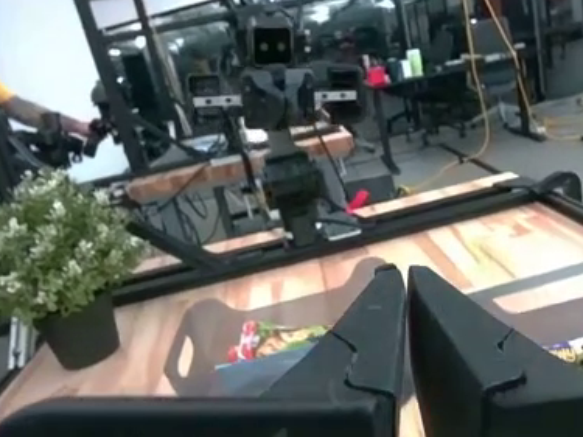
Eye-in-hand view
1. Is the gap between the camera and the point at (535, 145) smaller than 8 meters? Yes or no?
yes
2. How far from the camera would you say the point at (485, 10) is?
Roughly 4.42 meters from the viewpoint.
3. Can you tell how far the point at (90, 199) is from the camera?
Approximately 0.60 meters.
